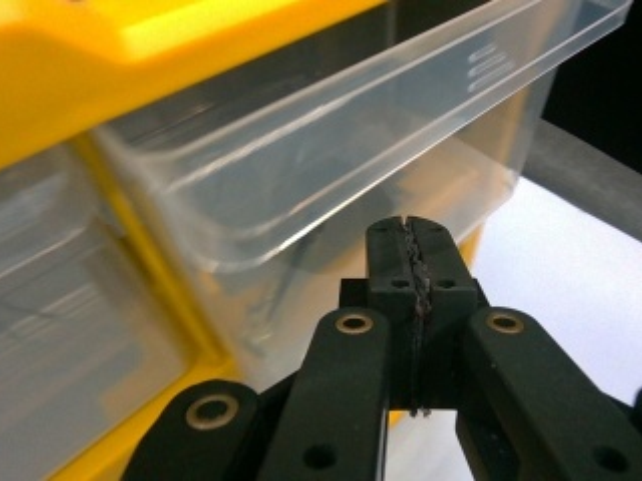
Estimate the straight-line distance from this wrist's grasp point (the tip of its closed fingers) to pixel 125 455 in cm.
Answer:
8.6

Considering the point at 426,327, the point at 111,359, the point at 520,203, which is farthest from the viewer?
the point at 520,203

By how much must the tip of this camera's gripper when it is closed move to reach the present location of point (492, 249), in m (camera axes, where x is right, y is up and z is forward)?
(0.145, -0.001, 0.295)

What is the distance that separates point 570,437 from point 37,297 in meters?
0.091

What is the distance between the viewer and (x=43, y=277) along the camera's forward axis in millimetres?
84

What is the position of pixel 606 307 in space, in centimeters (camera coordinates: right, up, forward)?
(25.1, -5.9, 35.8)

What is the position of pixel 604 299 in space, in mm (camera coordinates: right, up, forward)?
(252, -53, 362)

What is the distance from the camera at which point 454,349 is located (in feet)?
0.267

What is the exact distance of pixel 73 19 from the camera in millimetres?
54

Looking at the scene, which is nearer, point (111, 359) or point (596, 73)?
point (111, 359)

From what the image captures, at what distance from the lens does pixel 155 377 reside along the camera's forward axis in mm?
118

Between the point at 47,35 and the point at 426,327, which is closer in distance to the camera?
the point at 47,35

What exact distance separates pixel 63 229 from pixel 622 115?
52.29 inches

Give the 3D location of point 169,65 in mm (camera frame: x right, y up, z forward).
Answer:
(-20, 24, 61)

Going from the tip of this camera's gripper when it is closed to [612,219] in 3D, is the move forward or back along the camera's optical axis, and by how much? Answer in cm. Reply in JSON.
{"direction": "forward", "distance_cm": 101.6}

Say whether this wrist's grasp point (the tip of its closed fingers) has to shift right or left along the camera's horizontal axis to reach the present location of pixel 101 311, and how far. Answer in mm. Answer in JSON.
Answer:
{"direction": "left", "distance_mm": 67}

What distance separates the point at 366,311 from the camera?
78 millimetres

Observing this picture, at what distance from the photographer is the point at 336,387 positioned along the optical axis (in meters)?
0.060

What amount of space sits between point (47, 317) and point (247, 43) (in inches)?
2.57

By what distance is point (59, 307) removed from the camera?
0.090 m

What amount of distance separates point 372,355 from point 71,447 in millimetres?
87

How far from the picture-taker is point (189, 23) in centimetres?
6.2

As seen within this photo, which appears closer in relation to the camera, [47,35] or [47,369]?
[47,35]

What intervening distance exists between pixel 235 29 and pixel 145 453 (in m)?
0.058

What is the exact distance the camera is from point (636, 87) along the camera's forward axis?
987 millimetres

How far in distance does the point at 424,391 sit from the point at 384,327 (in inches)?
0.81

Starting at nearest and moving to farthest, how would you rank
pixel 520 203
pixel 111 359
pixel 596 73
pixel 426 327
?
pixel 426 327, pixel 111 359, pixel 520 203, pixel 596 73
